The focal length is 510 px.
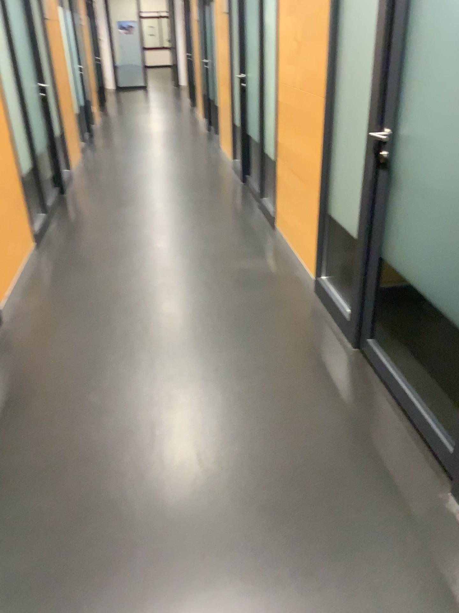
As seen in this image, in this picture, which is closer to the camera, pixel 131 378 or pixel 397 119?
pixel 397 119

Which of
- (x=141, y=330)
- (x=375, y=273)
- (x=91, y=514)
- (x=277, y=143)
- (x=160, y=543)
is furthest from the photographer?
(x=277, y=143)

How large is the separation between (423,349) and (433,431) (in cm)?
65

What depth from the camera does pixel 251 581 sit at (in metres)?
1.44

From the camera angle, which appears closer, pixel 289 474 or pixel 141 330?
pixel 289 474

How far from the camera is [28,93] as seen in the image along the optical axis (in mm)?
4582

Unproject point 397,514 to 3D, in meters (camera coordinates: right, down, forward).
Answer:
(0.54, 0.69, 1.64)

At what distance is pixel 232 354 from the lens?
8.22 ft

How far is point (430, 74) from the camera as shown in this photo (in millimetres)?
1610

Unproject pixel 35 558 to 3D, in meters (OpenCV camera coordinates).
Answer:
(-0.58, 0.78, 1.54)

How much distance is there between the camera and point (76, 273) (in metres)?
3.40

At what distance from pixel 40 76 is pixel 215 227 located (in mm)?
2262

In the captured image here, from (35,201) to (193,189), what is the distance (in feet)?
4.79

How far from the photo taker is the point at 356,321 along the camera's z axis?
2.36 meters

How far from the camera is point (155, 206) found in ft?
15.0

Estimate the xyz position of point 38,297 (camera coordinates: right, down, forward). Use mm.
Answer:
(-1159, -18, 3096)

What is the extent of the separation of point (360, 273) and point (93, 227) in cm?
260

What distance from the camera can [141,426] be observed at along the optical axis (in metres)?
2.05

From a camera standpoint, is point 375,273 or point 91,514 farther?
point 375,273

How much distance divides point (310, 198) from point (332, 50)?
2.54 ft

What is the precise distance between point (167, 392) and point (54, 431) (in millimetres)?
487

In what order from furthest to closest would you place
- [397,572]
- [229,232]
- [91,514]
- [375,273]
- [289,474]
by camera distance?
[229,232] → [375,273] → [289,474] → [91,514] → [397,572]

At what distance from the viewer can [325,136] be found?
8.45ft
